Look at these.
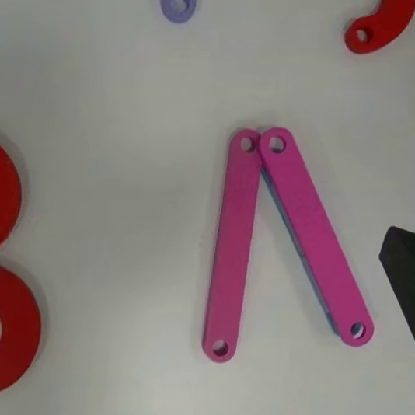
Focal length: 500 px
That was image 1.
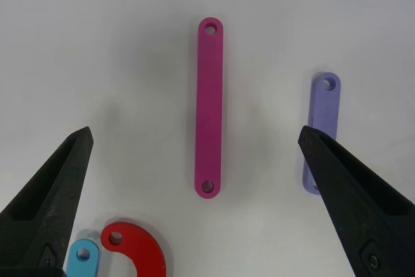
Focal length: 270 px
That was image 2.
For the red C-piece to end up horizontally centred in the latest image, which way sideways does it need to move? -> Right.
